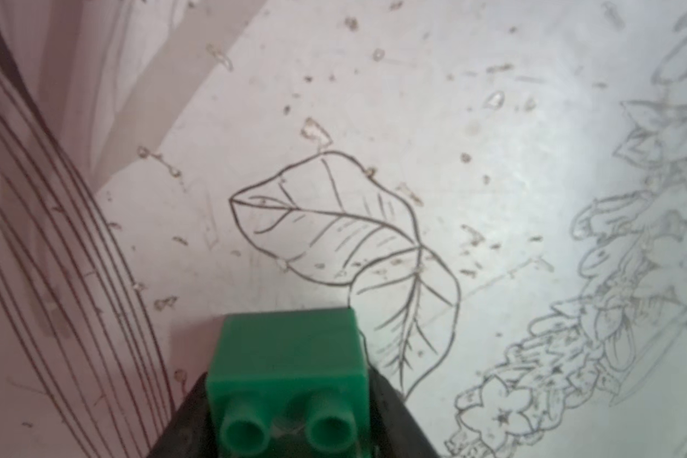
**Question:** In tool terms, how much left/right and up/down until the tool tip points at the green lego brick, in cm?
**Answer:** left: 0.2 centimeters, up: 2.2 centimeters

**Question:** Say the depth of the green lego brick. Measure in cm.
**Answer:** 7.4 centimeters

